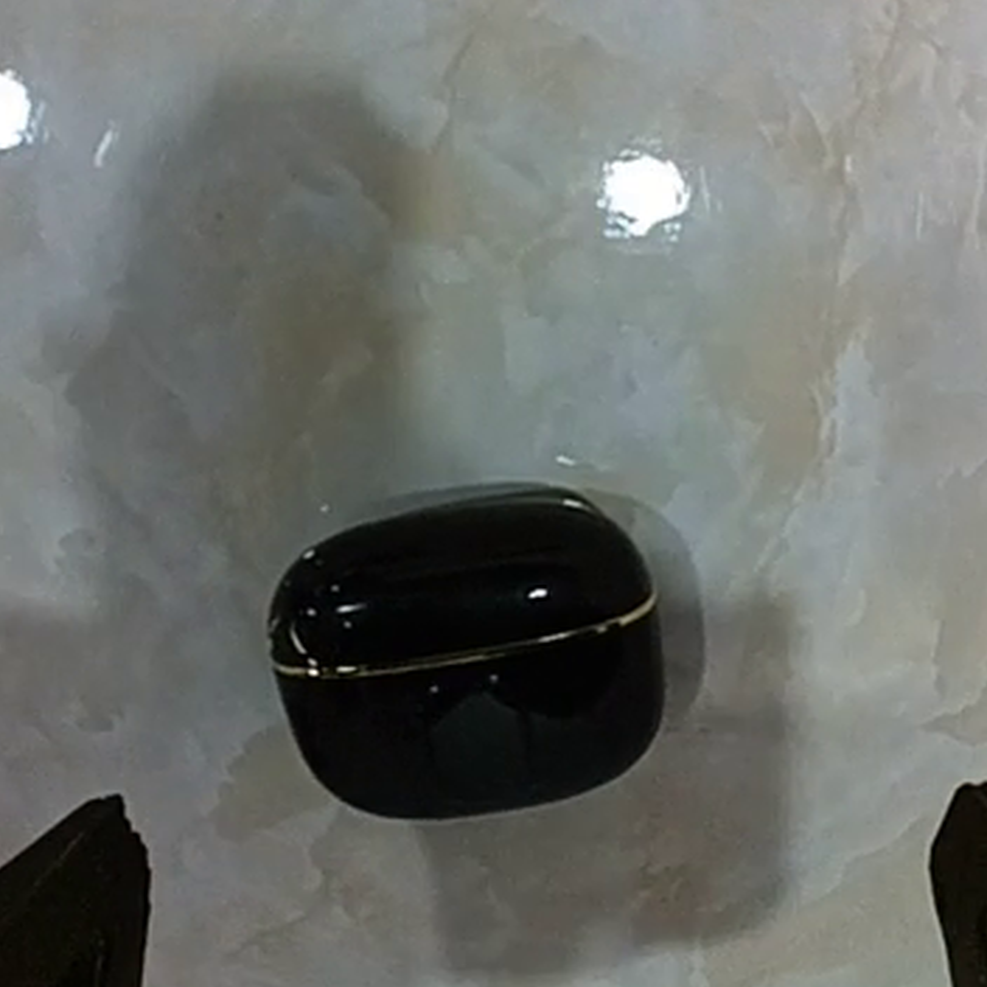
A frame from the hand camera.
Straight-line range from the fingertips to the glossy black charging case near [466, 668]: 3.1 centimeters.
